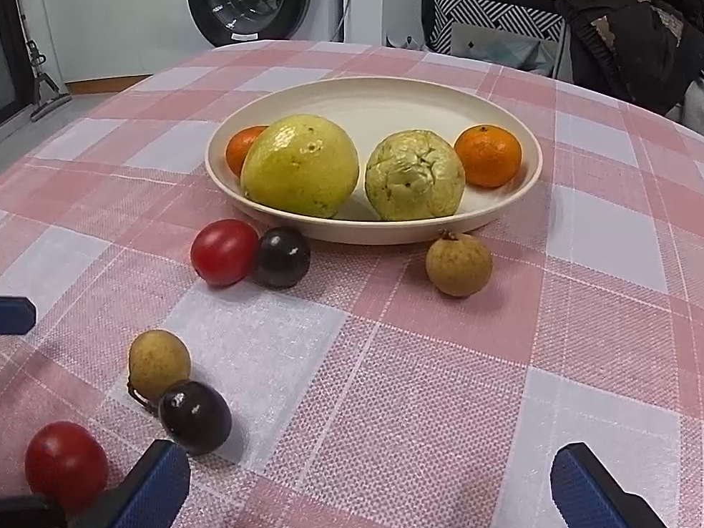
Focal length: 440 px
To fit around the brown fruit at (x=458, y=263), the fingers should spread 0.027 meters.
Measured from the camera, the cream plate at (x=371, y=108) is 0.303 meters away.
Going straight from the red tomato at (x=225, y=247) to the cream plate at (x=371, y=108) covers 0.193 meters.
